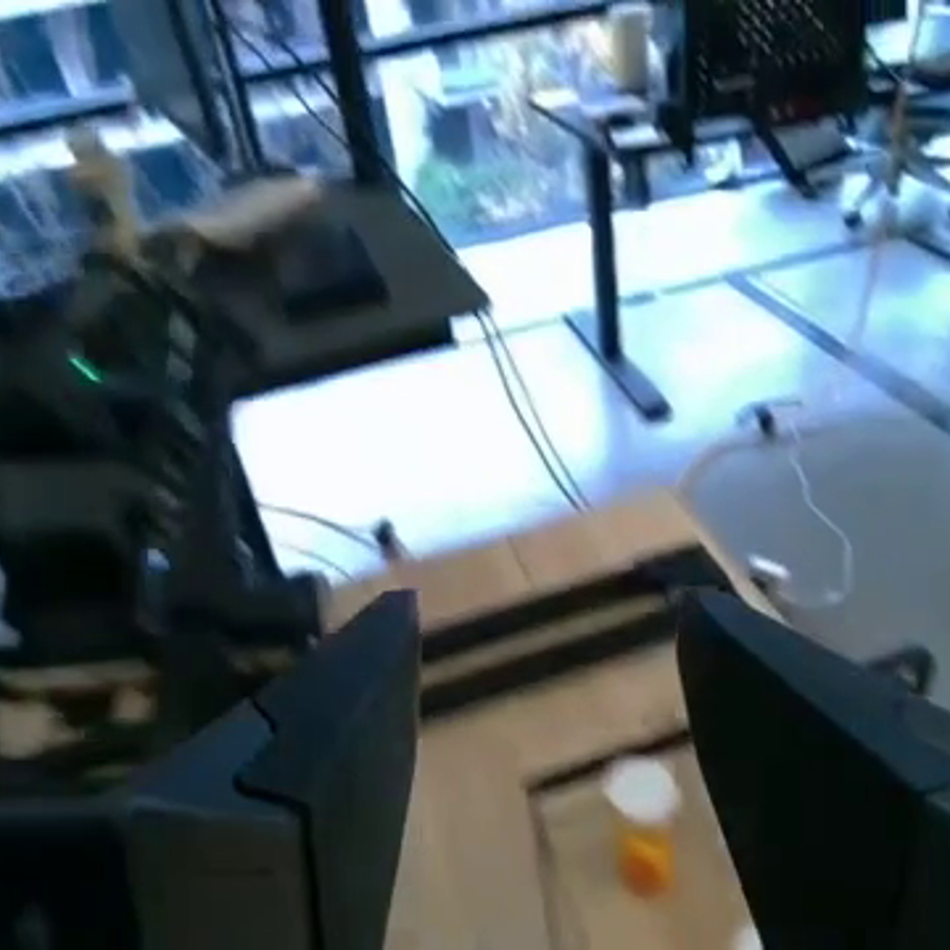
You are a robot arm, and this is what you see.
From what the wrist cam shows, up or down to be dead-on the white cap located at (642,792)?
Down
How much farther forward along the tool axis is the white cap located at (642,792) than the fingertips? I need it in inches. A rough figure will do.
7 in
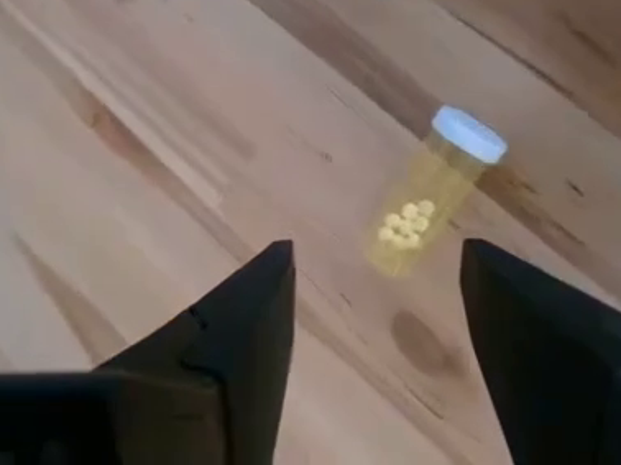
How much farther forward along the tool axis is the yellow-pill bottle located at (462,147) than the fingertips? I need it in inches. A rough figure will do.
3 in
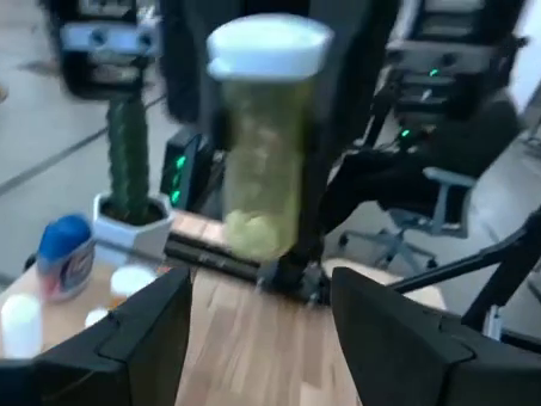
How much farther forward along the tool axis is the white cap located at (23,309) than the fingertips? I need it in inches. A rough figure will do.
8 in
